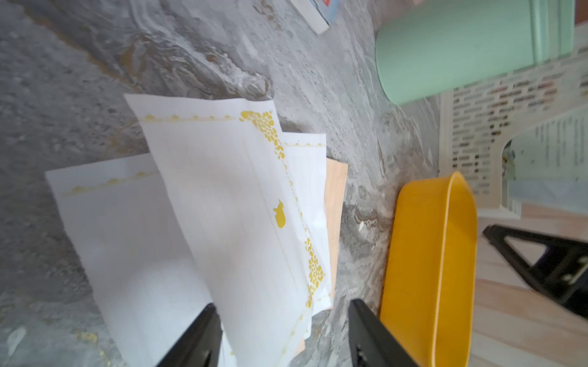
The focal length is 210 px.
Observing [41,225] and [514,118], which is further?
[514,118]

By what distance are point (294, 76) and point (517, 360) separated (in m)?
0.830

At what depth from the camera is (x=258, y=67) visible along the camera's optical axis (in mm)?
167

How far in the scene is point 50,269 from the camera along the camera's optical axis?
0.091 m

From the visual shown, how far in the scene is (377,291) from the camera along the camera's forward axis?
272 mm

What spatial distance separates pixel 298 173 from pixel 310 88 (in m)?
0.081

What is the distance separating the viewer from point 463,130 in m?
0.411

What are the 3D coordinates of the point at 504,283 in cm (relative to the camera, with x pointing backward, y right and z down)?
(-59.3, 56.4, 25.1)

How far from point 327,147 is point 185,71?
138 mm

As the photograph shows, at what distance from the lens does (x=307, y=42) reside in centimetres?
20.4

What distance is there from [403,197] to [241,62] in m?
0.253

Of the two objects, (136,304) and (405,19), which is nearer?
(136,304)

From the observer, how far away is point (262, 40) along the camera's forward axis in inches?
6.73

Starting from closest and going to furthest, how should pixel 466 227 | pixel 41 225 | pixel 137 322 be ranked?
pixel 41 225
pixel 137 322
pixel 466 227

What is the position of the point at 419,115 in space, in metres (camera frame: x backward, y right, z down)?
(-0.373, 0.210, -0.107)

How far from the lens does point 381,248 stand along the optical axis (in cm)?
28.2

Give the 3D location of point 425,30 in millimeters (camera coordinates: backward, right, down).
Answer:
(-243, 143, -156)

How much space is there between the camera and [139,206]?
0.113m

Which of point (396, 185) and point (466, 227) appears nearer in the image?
point (396, 185)

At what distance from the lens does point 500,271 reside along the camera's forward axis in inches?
23.79

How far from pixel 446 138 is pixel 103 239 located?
518 millimetres

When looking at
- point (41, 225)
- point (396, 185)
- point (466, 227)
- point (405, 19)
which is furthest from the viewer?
point (466, 227)

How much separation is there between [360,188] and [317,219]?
84 mm
